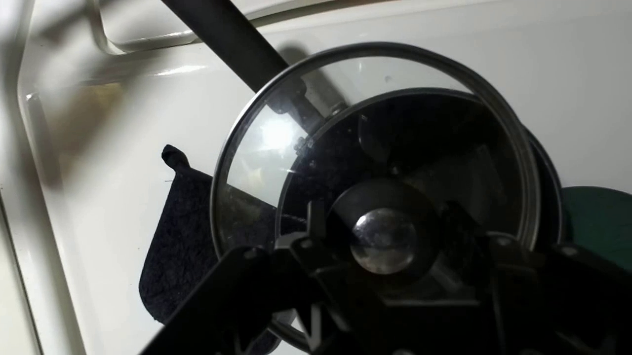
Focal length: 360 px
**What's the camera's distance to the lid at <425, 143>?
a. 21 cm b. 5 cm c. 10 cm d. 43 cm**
a

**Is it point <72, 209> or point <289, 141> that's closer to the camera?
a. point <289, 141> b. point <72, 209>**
a

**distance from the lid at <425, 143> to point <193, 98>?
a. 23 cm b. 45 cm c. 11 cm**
a

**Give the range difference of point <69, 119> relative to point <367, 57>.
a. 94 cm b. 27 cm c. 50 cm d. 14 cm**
d

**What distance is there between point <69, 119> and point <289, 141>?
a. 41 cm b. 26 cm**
b

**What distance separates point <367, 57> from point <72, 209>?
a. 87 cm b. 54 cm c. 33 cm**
c

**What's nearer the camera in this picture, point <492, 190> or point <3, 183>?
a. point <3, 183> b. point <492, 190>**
b

